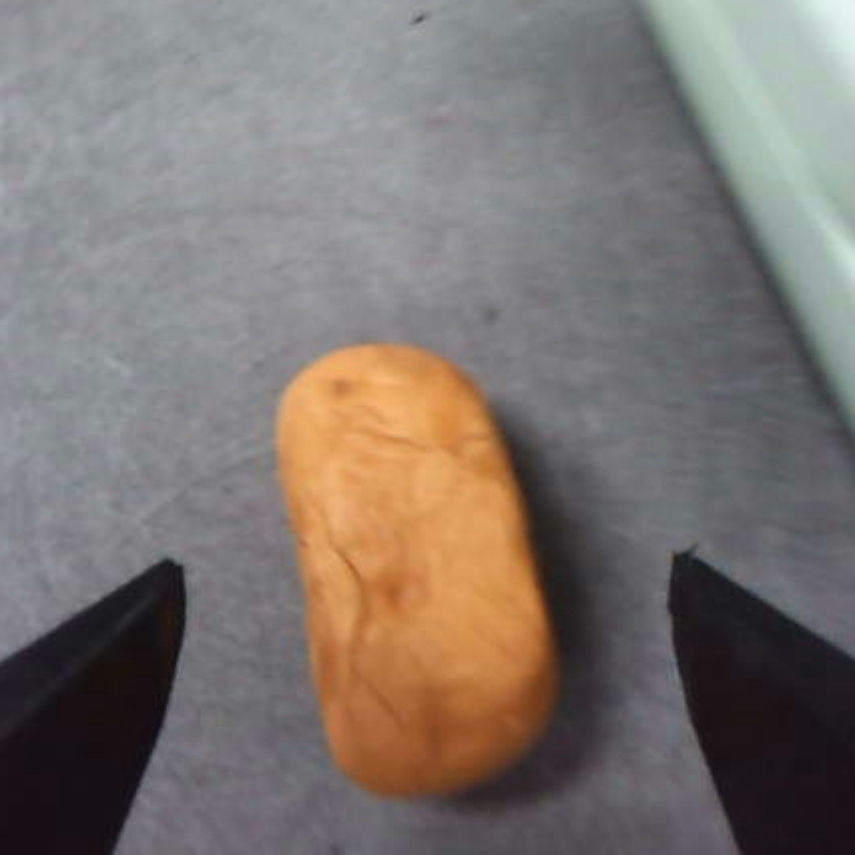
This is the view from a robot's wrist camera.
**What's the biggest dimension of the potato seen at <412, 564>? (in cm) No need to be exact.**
9 cm

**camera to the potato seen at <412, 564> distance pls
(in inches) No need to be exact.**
7 in

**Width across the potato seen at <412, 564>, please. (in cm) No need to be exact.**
5 cm

